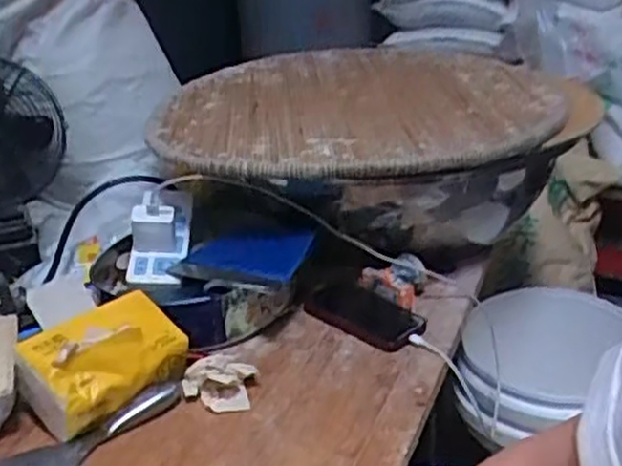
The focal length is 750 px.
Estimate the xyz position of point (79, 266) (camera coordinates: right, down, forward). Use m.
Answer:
(-0.348, 0.051, 1.151)

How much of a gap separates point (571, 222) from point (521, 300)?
546 millimetres

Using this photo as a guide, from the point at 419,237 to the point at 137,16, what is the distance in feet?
2.510

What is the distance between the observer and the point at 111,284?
3.435 ft

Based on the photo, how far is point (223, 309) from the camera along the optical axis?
0.899 metres

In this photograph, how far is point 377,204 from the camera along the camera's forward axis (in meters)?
1.009

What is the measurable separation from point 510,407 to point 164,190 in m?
0.563

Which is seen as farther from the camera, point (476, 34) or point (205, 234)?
point (476, 34)

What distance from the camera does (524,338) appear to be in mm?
1092

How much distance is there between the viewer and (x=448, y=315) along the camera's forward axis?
37.48 inches

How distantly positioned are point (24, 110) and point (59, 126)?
5.7 cm

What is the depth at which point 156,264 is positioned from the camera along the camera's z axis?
1016 mm

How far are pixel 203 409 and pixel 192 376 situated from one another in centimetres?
4.1

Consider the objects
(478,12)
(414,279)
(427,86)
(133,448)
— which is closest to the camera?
(133,448)

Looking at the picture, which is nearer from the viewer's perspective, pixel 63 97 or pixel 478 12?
pixel 63 97

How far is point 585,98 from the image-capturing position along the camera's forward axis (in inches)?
39.61

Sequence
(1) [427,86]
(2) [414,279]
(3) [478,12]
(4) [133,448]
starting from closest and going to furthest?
(4) [133,448], (2) [414,279], (1) [427,86], (3) [478,12]

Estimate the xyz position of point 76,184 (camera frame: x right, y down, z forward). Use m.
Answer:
(-0.401, -0.083, 1.311)

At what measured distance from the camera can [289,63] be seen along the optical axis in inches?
47.39

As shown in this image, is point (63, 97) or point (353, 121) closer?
point (353, 121)

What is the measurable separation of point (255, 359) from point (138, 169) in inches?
21.70

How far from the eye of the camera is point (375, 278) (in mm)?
974

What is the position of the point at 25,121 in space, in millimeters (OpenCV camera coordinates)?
(-438, -171, 1178)
